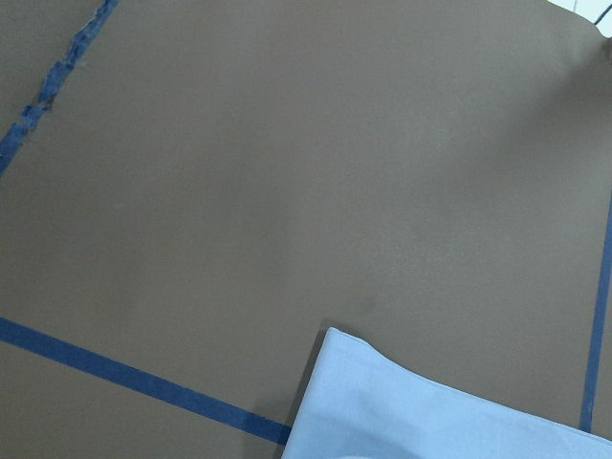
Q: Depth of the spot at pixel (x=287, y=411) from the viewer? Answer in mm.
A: 248 mm or so.
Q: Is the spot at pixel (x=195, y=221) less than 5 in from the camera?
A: nope
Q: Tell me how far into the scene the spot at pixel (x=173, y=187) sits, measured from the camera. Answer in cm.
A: It's roughly 25.9 cm from the lens.
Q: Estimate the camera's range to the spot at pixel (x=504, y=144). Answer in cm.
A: Maybe 33.6 cm.
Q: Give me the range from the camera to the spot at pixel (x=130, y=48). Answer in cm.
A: 27.2 cm.
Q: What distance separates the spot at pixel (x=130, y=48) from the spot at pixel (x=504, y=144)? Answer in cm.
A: About 26.9 cm.
